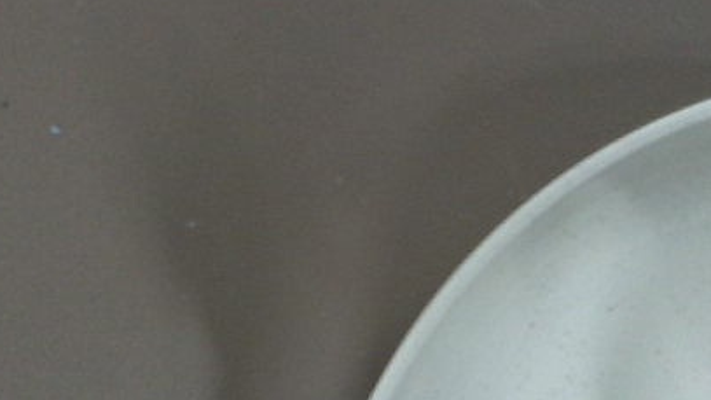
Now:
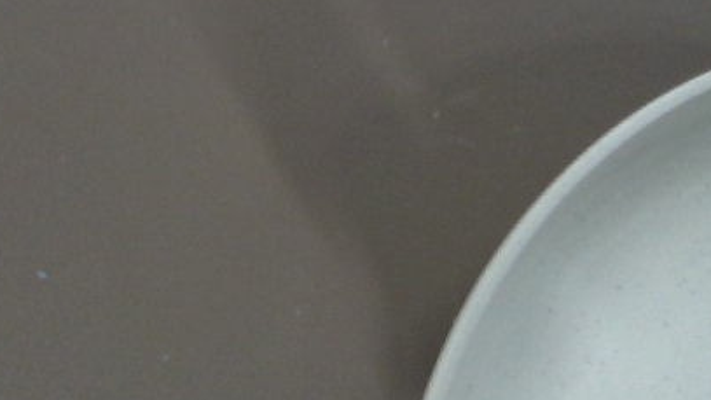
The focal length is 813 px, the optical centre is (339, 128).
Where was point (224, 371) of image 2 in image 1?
[254, 243]
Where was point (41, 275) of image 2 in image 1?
[54, 130]
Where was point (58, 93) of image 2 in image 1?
out of view
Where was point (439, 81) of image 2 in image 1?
out of view
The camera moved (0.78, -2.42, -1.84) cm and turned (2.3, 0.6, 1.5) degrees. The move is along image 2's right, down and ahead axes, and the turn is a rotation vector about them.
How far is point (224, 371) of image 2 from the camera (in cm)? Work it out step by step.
Match in image 1: (254, 243)
Lens distortion: small
With the camera's turn undone = (254, 243) rotated by (-2.3, -0.6, -1.5) degrees = (248, 279)
Disparity in y = 279 − 371 = -92 px
Pixels from centre = 279 − 128 = 151 px
Depth = (focal length × move down − pixels from centre × move ahead) / disparity = (813 × (-2.42) − 151 × (-1.84)) / (-92) = (-1967.46 − (-277.84)) / (-92) = -1689.62 / (-92) = 18.4 cm
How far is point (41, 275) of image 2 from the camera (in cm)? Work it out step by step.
Match in image 1: (54, 130)
Lens distortion: small
With the camera's turn undone = (54, 130) rotated by (-2.3, -0.6, -1.5) degrees = (45, 170)
Disparity in y = 170 − 275 = -105 px
Pixels from centre = 170 − 128 = 42 px
Depth = (focal length × move down − pixels from centre × move ahead) / disparity = (813 × (-2.42) − 42 × (-1.84)) / (-105) = (-1967.46 − (-77.28)) / (-105) = -1890.18 / (-105) = 18.0 cm
